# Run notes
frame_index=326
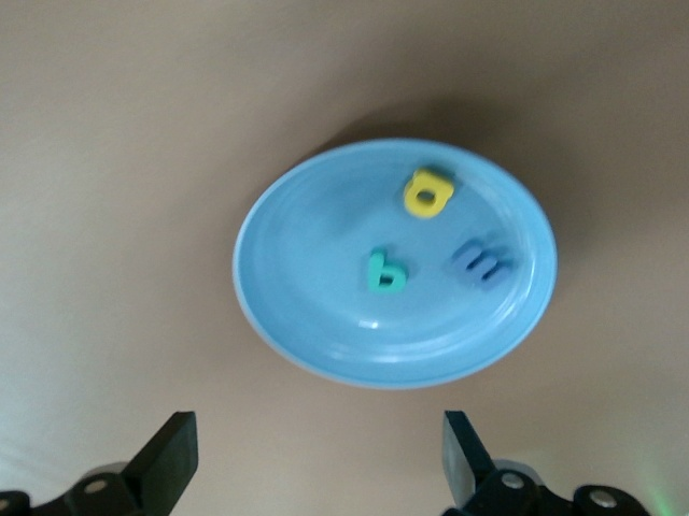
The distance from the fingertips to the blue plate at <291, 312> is 135 mm.
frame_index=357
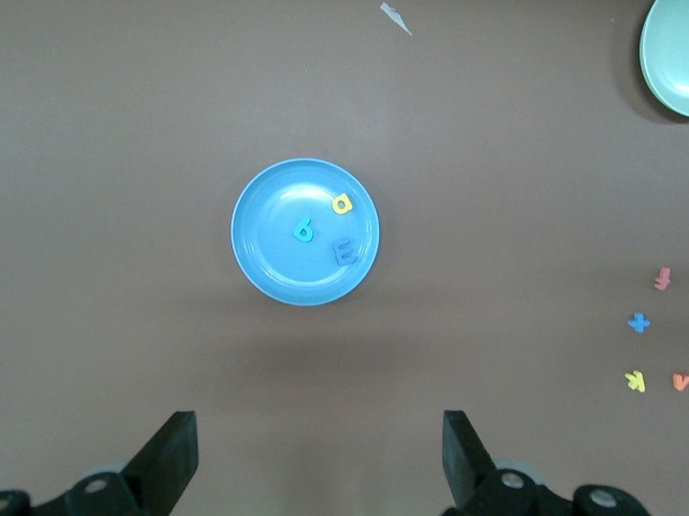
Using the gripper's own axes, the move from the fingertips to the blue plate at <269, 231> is 97 mm to the left, 69 mm up and 415 mm forward.
